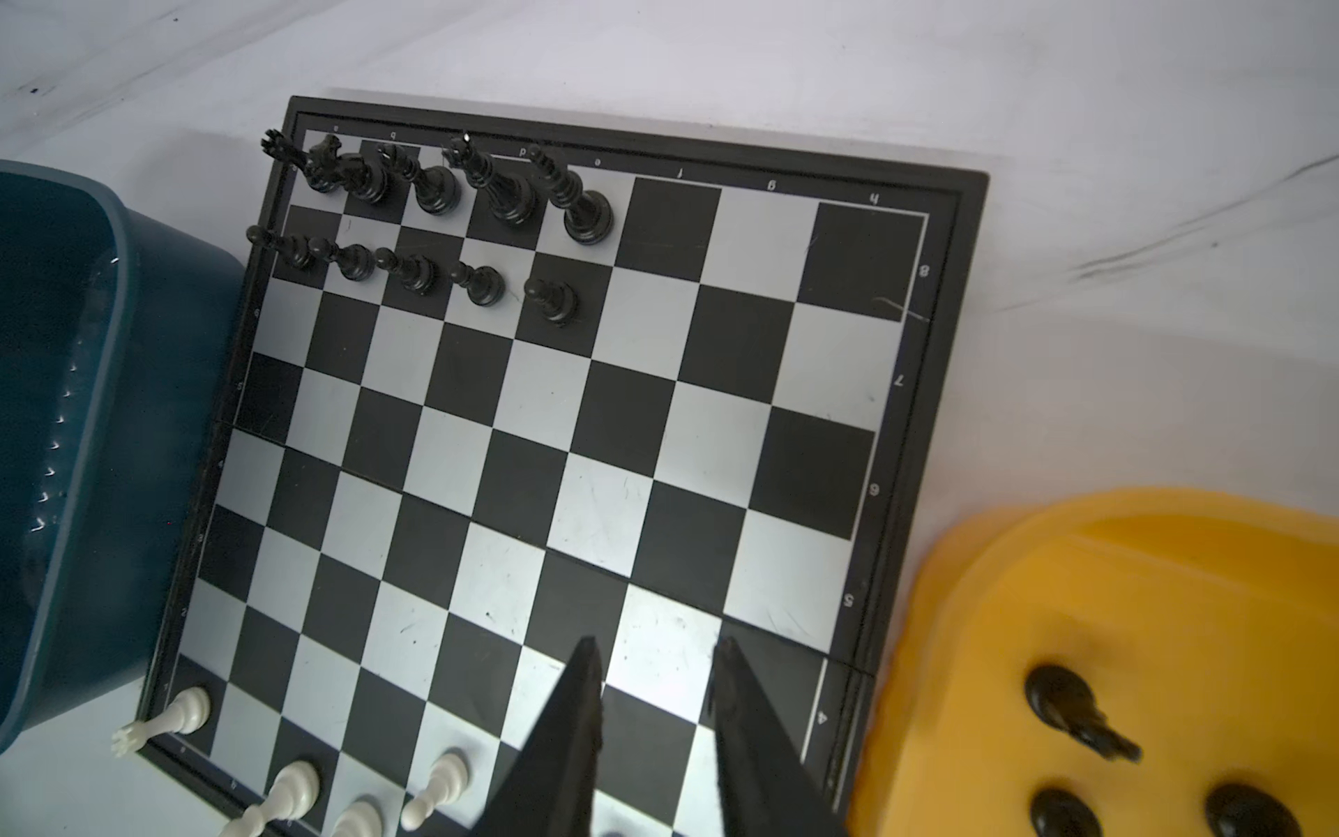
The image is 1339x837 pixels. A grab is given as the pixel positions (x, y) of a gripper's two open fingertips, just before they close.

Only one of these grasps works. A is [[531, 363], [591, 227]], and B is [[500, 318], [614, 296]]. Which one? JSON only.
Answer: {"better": "B", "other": "blocked"}

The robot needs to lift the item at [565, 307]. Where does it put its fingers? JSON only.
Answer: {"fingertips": [[539, 341], [581, 266]]}

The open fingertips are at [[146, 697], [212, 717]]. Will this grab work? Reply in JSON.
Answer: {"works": true}

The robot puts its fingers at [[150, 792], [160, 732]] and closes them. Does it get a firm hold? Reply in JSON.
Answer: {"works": false, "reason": "finger_hits_object"}

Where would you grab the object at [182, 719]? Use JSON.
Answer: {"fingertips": [[172, 675], [187, 752]]}

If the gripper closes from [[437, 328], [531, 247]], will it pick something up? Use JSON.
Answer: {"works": true}

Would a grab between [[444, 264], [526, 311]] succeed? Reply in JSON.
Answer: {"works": true}

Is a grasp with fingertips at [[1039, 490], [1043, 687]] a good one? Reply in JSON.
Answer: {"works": false, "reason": "finger_hits_object"}

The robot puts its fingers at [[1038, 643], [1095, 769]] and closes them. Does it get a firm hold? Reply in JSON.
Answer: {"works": true}

